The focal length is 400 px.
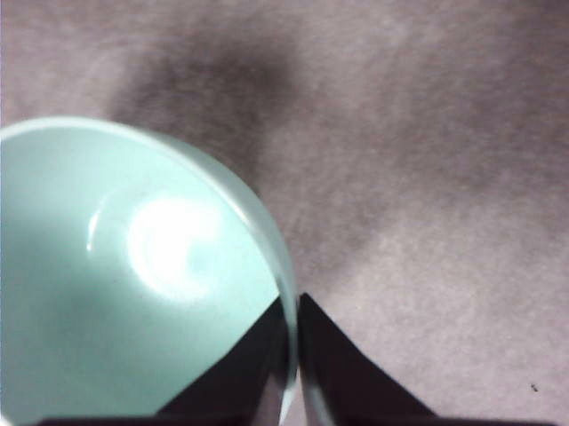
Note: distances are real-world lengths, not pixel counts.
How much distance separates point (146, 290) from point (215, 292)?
0.030m

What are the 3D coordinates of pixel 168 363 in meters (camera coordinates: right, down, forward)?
(-0.049, 0.061, 0.161)

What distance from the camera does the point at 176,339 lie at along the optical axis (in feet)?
0.548

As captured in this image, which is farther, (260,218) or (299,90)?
(299,90)

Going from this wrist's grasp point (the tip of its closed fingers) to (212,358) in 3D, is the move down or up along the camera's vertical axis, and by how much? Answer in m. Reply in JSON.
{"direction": "down", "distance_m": 0.028}

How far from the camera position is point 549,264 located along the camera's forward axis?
0.154m

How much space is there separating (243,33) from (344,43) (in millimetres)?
37

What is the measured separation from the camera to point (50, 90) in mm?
165

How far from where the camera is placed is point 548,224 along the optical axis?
0.490 feet

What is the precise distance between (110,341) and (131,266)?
0.030m

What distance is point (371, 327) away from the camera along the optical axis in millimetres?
174

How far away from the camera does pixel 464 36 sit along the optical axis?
5.33 inches

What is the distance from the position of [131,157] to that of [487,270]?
0.461 ft

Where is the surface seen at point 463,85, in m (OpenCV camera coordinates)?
(0.060, -0.044, 0.140)

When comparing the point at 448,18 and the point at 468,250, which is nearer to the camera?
the point at 448,18

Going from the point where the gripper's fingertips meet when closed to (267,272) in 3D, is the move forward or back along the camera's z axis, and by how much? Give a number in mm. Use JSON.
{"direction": "forward", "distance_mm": 27}

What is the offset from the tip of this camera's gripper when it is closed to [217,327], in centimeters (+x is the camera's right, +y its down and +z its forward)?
(-3.2, 1.8, 4.3)

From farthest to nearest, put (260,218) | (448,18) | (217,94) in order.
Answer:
(217,94), (448,18), (260,218)

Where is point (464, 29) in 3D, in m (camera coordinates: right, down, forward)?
(0.058, -0.061, 0.135)

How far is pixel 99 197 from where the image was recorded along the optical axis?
0.154 metres

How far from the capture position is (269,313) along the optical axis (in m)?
0.107

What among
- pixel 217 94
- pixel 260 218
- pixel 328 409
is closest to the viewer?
pixel 328 409

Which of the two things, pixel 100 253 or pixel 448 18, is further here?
pixel 100 253

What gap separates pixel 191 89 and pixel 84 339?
106mm

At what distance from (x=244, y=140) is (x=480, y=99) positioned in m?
0.087

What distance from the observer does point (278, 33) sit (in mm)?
145

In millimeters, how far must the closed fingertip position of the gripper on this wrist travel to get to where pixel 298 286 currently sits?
51
